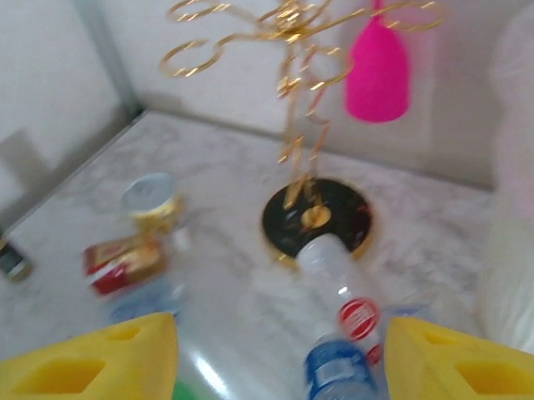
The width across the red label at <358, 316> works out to 42 millimetres.
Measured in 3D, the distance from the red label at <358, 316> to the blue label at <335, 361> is 57 millimetres.
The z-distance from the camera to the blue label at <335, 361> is 382 millimetres.
